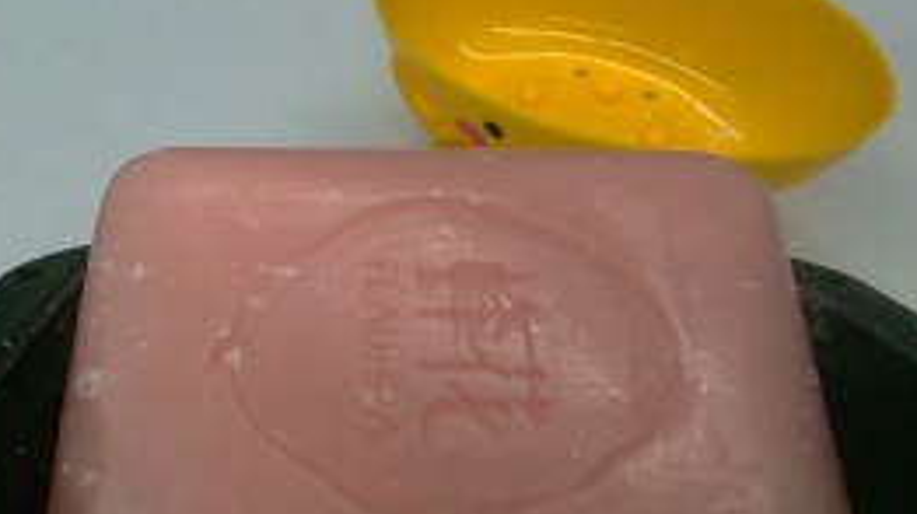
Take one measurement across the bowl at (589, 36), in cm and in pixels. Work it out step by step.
Actual span ≈ 12.0 cm
Edges: (379, 16), (893, 81)
Apparent span = √((893 - 379)² + (81 - 16)²) = 518 px
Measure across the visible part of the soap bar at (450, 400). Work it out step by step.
Actual span ≈ 7.5 cm
Edges: (68, 400), (820, 400)
Apparent span = 820 - 68 = 752 px
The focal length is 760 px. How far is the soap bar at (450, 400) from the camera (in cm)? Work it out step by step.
Depth = focal length · actual span / apparent span = 760 · 7.5 / 752 = 7.6 cm
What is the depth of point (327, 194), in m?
0.083
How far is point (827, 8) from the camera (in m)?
0.178
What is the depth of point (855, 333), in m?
0.075
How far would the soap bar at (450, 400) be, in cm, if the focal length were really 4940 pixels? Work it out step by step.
Depth = focal length · actual span / apparent span = 4940 · 7.5 / 752 = 49.3 cm
